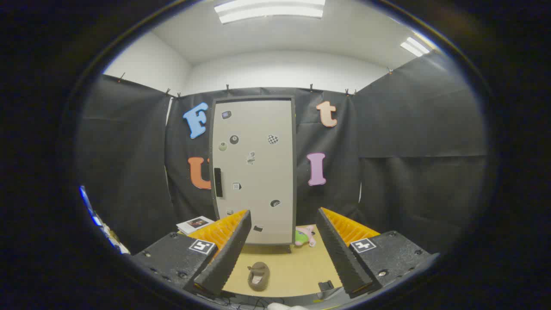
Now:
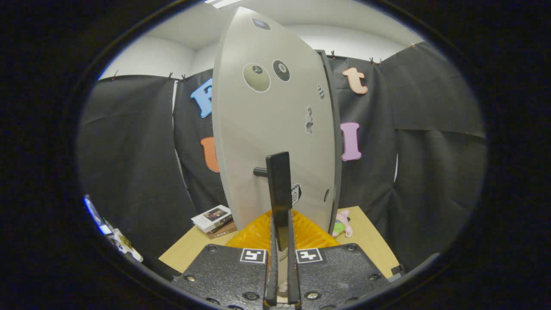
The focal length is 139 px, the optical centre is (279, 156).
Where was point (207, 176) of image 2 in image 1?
[190, 191]
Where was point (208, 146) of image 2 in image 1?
[194, 164]
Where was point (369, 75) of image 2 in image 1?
[341, 108]
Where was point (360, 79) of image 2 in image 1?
[332, 112]
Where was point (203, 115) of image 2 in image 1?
[192, 136]
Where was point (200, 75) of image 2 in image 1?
[194, 96]
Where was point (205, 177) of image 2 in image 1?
[189, 191]
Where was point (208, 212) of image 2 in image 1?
[191, 221]
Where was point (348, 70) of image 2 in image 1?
[321, 104]
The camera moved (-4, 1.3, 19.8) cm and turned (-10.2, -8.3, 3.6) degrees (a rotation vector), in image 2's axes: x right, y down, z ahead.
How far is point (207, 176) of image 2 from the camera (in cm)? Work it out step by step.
Match in image 1: (190, 191)
Lens distortion: too large to triangulate
Depth by eye: about 95.6 cm
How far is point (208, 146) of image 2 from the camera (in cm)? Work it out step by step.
Match in image 1: (194, 164)
Lens distortion: too large to triangulate
Depth by eye: about 92.1 cm
